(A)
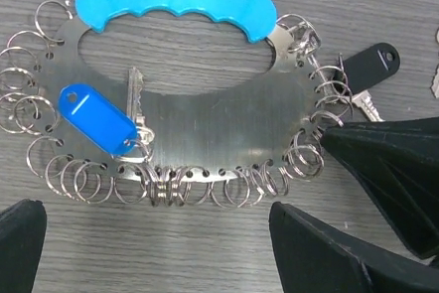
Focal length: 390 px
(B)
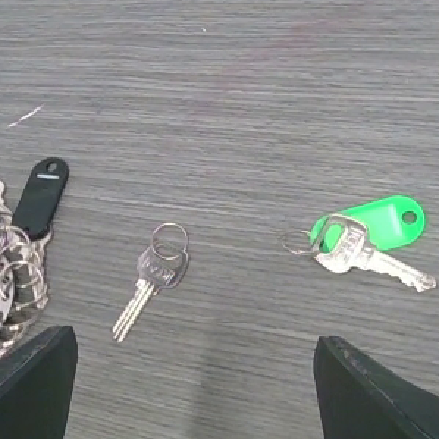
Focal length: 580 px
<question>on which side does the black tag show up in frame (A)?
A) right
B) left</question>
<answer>A)</answer>
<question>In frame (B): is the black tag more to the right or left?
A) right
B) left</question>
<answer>B)</answer>
